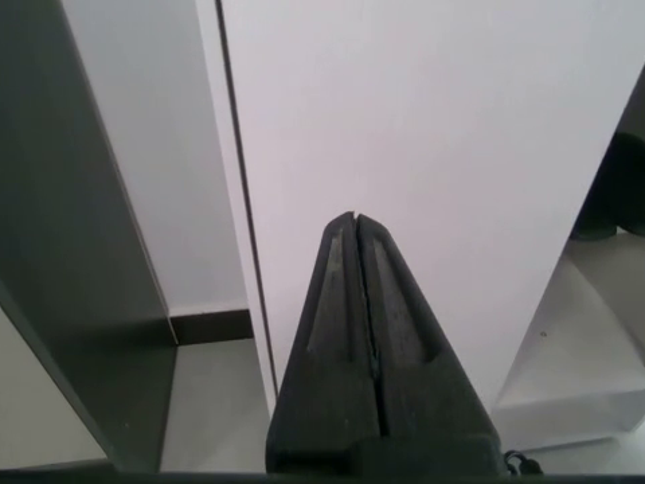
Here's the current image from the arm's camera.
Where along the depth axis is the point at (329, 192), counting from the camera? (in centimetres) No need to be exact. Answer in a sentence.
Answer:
Looking through the camera, the point at (329, 192) is about 29 cm away.
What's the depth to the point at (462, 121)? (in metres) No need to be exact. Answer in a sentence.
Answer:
The distance from the camera to the point at (462, 121) is 0.27 m.
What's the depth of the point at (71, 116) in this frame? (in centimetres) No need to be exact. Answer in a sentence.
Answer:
Along the camera's viewing axis, the point at (71, 116) is 43 cm out.
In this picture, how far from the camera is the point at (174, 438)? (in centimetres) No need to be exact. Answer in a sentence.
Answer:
The point at (174, 438) lies at roughly 62 cm from the camera.
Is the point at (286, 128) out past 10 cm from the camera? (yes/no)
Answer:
Yes.
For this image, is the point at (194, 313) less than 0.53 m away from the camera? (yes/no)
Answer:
No.
